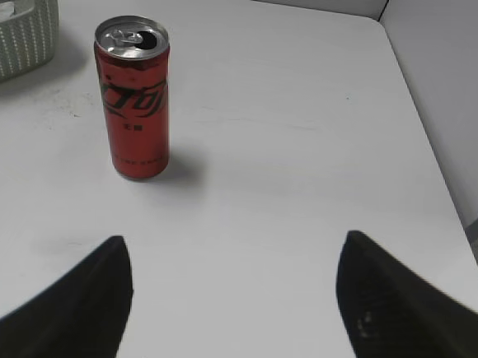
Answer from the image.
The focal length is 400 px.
What's the depth to the basket at <13, 42> (centimeters)? A rough figure will do. Spell it out. -> forty-four centimetres
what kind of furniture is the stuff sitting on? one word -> Table
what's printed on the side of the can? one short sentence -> It has large stylized dark lettering with smaller markings below it.
I'm trying to aim at the basket at <13, 42> — tell me the sideways and up/down shift. Measure in centimeters. A rough figure will do. Spell it out. -> left by twenty-three centimetres and up by three centimetres
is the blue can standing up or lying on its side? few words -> Standing, but it's red
